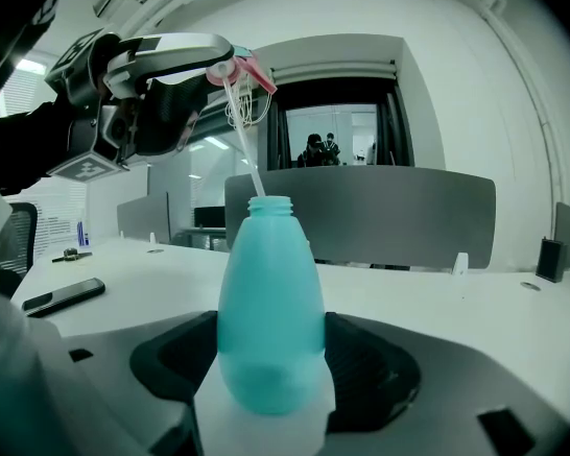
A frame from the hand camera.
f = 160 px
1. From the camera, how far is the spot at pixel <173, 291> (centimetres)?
Around 23.6 centimeters.
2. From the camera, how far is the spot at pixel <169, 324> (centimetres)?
Around 5.5 centimeters.
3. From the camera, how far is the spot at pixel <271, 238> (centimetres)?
Around 8.2 centimeters.
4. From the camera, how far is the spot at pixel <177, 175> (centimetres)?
Around 155.2 centimeters.
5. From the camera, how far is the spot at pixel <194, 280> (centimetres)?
Around 29.5 centimeters.
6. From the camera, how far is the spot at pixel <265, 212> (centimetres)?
Around 8.7 centimeters.
